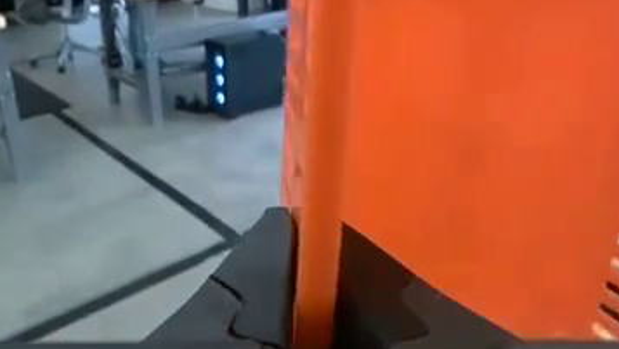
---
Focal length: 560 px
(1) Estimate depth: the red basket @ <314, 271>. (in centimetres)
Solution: 8
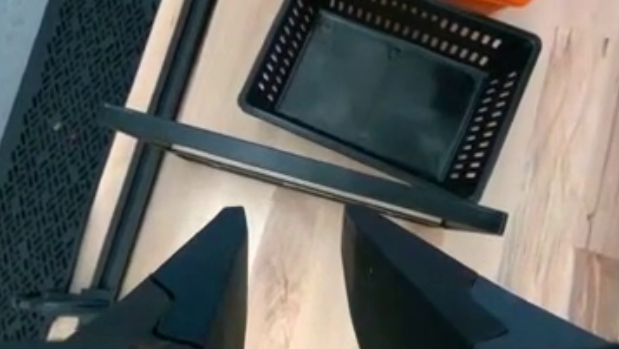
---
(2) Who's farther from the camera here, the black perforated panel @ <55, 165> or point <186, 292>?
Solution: black perforated panel @ <55, 165>
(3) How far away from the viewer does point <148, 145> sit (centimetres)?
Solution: 44
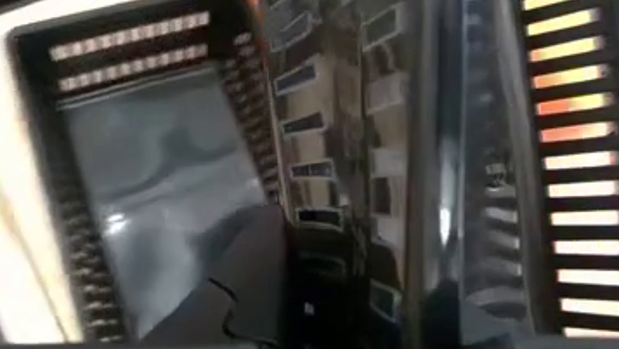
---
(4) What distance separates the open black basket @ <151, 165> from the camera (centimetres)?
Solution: 28
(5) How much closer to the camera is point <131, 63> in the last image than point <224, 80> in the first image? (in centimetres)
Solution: 312
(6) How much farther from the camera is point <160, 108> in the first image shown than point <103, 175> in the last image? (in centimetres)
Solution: 310
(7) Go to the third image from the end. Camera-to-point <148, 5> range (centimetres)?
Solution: 309
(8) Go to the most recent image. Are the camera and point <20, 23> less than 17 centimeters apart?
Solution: Nope.
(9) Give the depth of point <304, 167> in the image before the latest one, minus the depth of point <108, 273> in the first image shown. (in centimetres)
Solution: -182
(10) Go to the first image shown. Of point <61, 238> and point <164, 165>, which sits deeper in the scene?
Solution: point <164, 165>
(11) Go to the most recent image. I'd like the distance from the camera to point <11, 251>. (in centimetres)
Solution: 29
